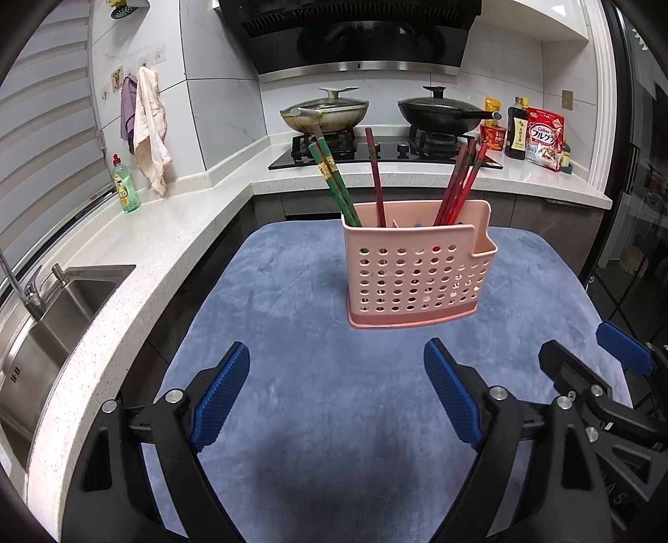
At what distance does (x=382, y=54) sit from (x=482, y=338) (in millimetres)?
1077

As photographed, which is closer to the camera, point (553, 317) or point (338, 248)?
point (553, 317)

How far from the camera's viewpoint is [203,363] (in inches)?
11.43

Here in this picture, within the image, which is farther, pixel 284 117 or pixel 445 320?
pixel 284 117

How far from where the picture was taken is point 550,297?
12.56 inches

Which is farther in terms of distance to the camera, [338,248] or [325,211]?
[325,211]

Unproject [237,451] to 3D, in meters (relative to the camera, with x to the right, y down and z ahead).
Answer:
(-0.101, 0.186, 0.203)

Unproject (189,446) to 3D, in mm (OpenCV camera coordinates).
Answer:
(-40, 49, 50)

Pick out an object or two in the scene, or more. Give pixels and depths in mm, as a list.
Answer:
- desk (555,259): 389 mm
- lidded black wok (443,111): 640 mm
- blue cloth (292,293): 385 mm
- lidded light pan (324,111): 688 mm

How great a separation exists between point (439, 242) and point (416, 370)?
146mm

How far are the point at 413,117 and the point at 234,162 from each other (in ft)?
2.104

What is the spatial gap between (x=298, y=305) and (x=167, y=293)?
226mm

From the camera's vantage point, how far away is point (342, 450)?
0.205 metres

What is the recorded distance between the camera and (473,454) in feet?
0.589

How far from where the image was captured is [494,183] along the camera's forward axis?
23.18 inches

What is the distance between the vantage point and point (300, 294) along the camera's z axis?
15.04 inches

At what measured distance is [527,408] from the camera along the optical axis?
0.058 meters

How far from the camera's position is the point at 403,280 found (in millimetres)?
275
